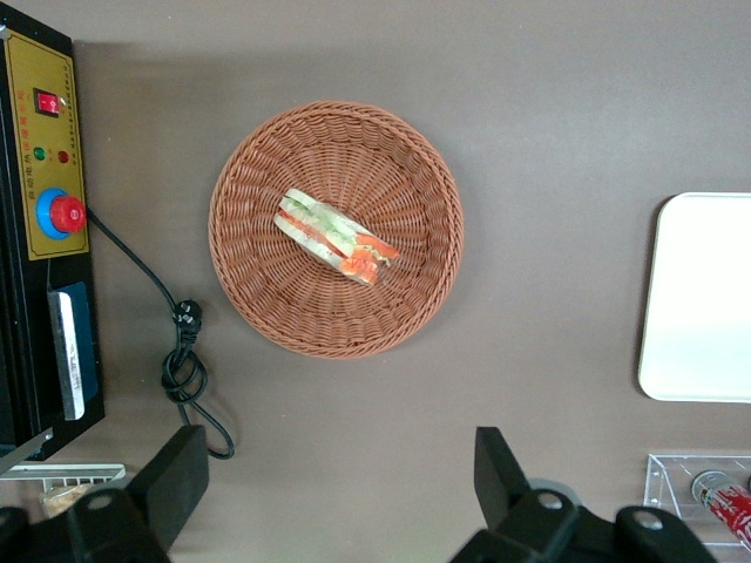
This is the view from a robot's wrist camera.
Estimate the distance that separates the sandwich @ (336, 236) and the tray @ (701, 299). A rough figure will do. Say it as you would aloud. eighteen inches
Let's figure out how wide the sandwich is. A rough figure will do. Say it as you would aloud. two inches
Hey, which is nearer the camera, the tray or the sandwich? the sandwich
